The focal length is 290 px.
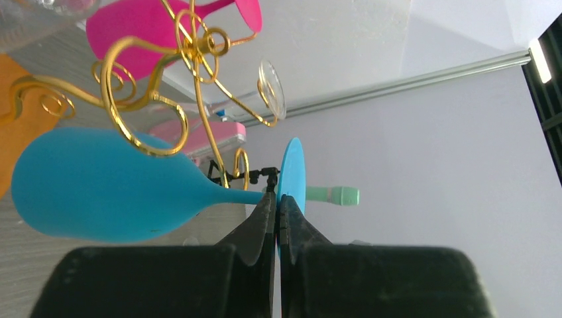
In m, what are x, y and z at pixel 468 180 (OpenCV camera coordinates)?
(0.555, 0.062, 0.838)

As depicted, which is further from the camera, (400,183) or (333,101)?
(333,101)

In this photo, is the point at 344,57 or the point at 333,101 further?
the point at 333,101

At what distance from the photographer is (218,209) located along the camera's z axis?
83.3 centimetres

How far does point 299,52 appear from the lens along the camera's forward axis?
705 mm

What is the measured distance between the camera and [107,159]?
0.437 feet

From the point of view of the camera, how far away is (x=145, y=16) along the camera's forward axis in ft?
0.95

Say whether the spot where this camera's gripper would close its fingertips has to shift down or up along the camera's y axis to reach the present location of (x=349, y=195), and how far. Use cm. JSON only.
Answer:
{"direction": "down", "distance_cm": 6.4}

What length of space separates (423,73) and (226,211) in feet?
2.48

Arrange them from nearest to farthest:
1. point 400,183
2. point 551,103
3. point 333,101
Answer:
point 400,183 < point 333,101 < point 551,103

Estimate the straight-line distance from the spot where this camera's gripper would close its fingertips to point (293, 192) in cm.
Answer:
1.8

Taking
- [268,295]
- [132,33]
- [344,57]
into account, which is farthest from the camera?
[344,57]

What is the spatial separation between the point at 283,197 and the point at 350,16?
596 millimetres

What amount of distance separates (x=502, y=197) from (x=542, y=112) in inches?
95.43

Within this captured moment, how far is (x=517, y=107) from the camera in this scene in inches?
32.85

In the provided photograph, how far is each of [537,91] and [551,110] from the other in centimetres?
21.0

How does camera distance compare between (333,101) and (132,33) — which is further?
(333,101)

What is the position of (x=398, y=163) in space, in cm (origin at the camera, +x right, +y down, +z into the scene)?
(37.4, 1.4, 90.7)

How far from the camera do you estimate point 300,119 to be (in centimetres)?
103.6

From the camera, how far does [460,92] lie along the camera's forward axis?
889 mm

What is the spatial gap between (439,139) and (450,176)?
4.67 inches

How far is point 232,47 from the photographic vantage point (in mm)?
650

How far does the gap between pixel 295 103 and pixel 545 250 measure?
2.702 ft

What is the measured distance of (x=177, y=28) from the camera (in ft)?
0.66

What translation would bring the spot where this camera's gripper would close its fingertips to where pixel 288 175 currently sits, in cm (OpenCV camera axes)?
(0.7, -1.0, 0.5)

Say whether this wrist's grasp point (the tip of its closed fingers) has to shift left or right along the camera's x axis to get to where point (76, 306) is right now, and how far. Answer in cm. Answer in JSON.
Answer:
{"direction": "left", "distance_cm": 1.8}

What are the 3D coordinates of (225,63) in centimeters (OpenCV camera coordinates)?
(-13.7, -23.8, 70.7)
